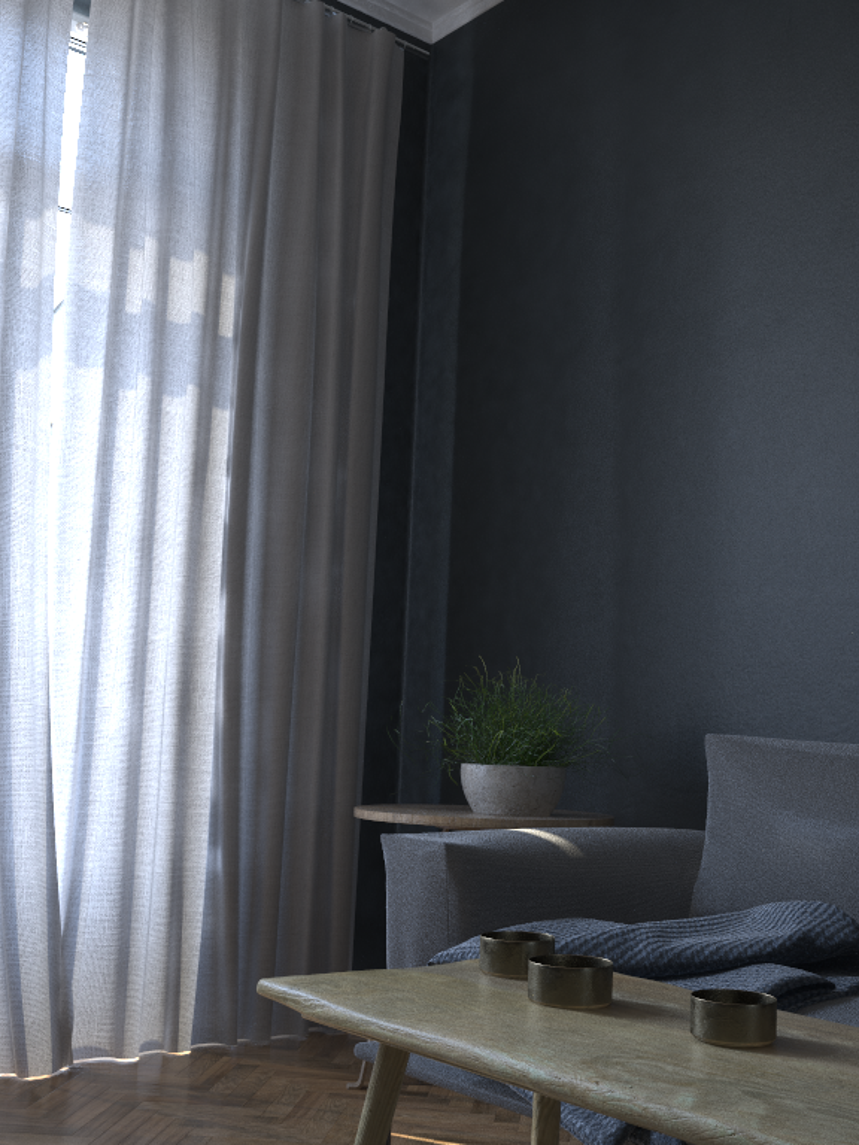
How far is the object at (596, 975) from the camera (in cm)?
110.3
